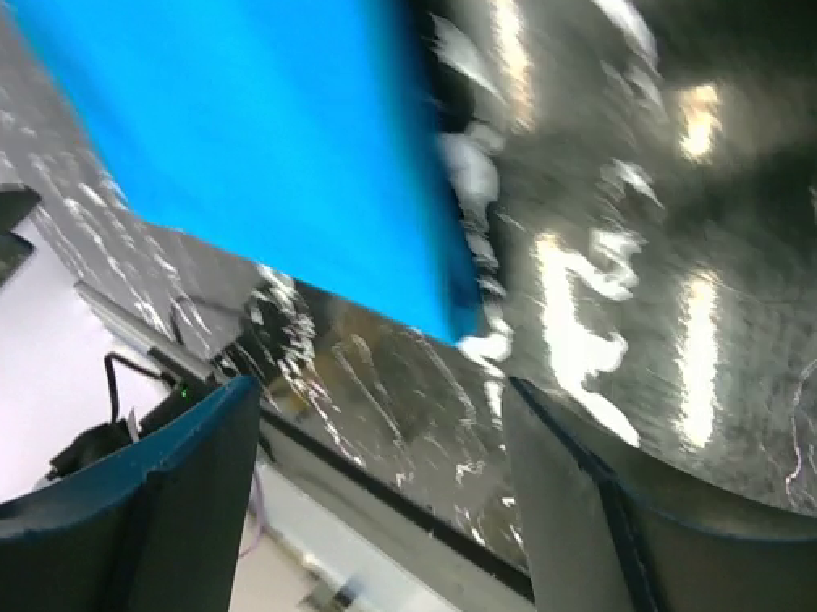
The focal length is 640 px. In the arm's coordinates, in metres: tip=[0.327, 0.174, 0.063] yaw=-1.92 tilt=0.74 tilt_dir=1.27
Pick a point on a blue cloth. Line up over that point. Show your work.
Blue cloth: pixel (227, 49)
Spot straight below the gripper: (512, 259)
Gap right in the picture ≈ -0.092 m
Gap up in the picture ≈ 0.034 m
Picture right, in the arm's axes = (cos(yaw), sin(yaw)) = (cos(-1.92), sin(-1.92)) = (-0.342, -0.940)
Picture up, in the arm's axes = (-sin(yaw), cos(yaw)) = (0.940, -0.342)
Move = gap right × picture right + gap up × picture up = -0.092 × (-0.342, -0.940) + 0.034 × (0.940, -0.342) = (0.063, 0.075) m
Target = tip + move = (0.327, 0.174) + (0.063, 0.075) = (0.390, 0.249) m
Distance to move = √(0.063² + 0.075²) = 0.098 m
Lined up to begin with (within 0.02 m)? 0.098 ≥ 0.02, so no
